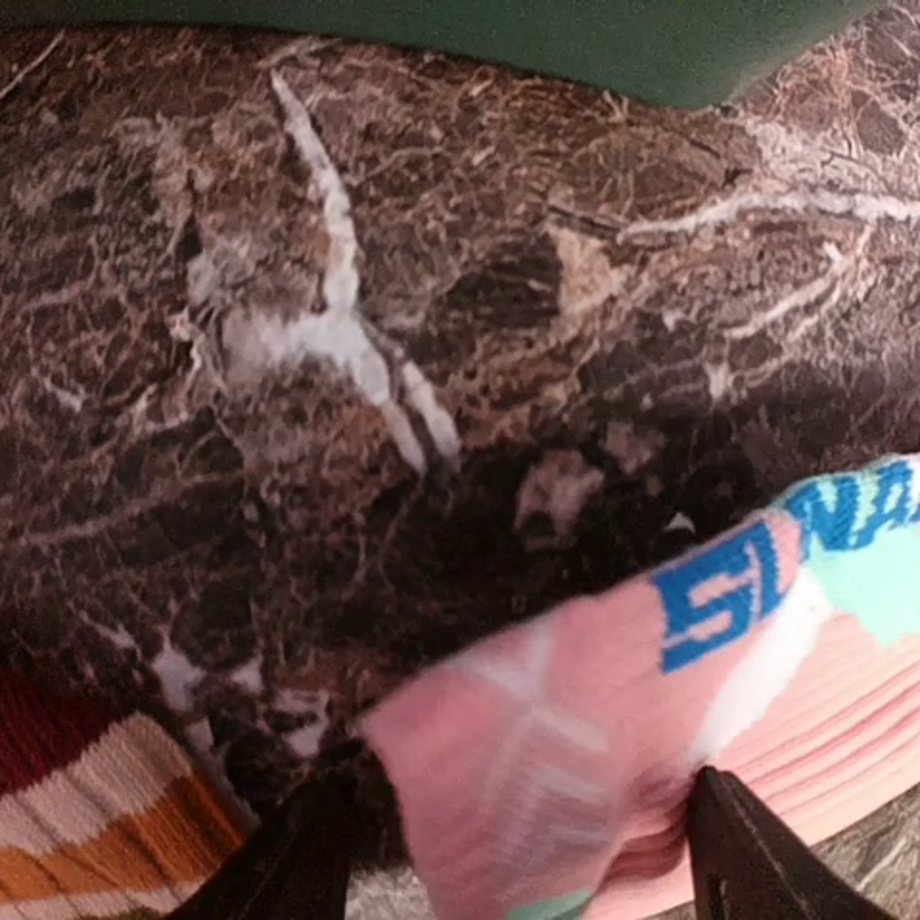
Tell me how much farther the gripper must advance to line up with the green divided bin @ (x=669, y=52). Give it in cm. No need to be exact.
4 cm
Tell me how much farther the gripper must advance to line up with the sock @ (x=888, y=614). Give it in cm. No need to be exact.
2 cm
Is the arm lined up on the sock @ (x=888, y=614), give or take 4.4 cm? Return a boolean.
false
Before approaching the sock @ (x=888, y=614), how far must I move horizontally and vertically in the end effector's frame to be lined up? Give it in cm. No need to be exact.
7 cm to the right / 2 cm up
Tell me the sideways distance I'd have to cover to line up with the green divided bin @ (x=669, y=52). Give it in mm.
22 mm to the right
